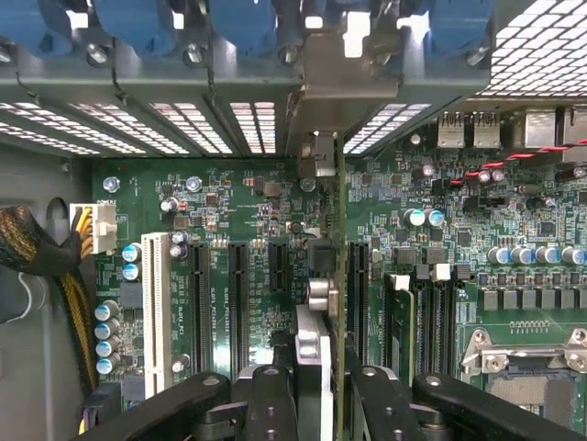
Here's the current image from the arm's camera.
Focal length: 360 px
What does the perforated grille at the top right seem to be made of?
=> It seems to be made of metal.
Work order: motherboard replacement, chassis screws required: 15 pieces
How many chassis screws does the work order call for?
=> The work order calls for 15 pieces.
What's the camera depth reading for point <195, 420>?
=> 8.9 cm
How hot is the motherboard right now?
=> I can't tell the motherboard's temperature from the photo.
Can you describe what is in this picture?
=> A black robotic gripper reaches into an open computer case, over a green motherboard with expansion slots, capacitors and a bundle of power wires.
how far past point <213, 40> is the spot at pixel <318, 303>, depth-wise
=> 5.6 cm
